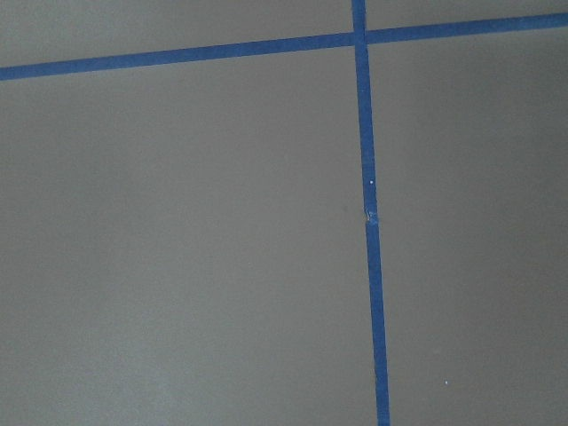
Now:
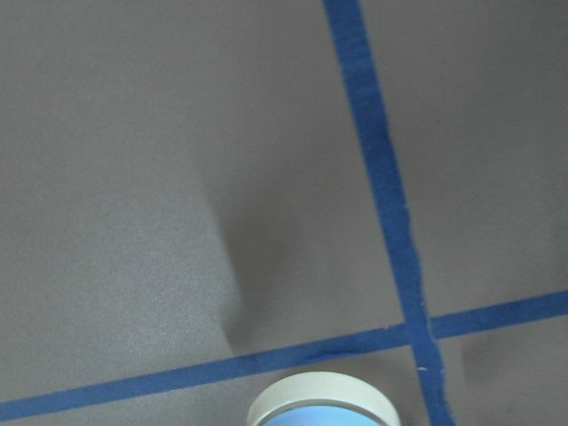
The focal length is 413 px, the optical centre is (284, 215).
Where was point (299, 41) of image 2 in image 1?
[361, 396]
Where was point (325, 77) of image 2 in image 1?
[368, 410]
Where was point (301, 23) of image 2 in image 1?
[363, 390]
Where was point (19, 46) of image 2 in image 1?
[246, 369]
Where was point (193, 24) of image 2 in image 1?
[320, 380]
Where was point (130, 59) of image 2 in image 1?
[291, 386]
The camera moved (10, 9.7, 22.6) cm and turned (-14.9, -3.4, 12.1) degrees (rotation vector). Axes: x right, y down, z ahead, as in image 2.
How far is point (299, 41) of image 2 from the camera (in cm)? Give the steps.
Same point in image 1: (361, 396)
Lens distortion: small
Corrected for the turn = (361, 396) rotated by (14.9, 3.4, -12.1) degrees = (404, 260)
Parallax in y = 260 − 41 = 219 px
Pixels from centre = 260 − 215 = 45 px
Depth = (focal length × move down − pixels from centre × move ahead) ÷ parallax = (413 × 9.7 − 45 × 22.6) ÷ 219 = (4006.1 − 1017) ÷ 219 = 2989.1 ÷ 219 = 13.6 cm
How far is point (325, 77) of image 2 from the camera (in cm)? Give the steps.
Same point in image 1: (368, 410)
Lens distortion: small
Corrected for the turn = (368, 410) rotated by (14.9, 3.4, -12.1) degrees = (412, 271)
Parallax in y = 271 − 77 = 194 px
Pixels from centre = 271 − 215 = 56 px
Depth = (focal length × move down − pixels from centre × move ahead) ÷ parallax = (413 × 9.7 − 56 × 22.6) ÷ 194 = (4006.1 − 1265.6) ÷ 194 = 2740.5 ÷ 194 = 14.1 cm
